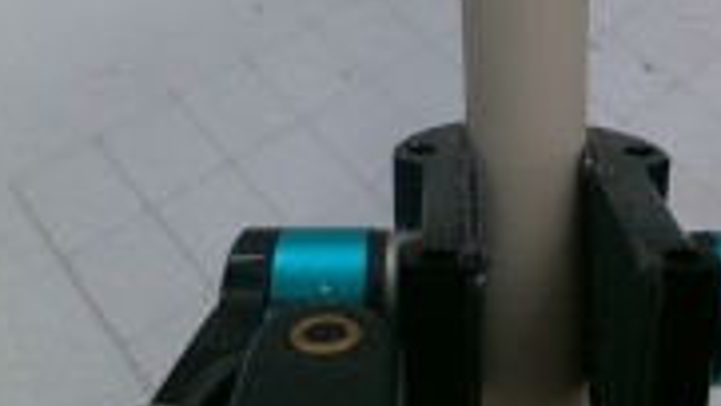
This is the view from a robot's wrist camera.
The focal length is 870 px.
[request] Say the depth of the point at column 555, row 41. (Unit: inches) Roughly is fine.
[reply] 3 in
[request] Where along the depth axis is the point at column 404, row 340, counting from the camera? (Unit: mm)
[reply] 77 mm
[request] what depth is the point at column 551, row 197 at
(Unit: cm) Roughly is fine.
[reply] 9 cm
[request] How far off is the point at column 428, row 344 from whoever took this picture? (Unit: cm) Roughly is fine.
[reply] 8 cm
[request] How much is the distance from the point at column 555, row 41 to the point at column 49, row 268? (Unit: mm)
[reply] 127 mm
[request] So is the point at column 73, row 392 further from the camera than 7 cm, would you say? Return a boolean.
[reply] true
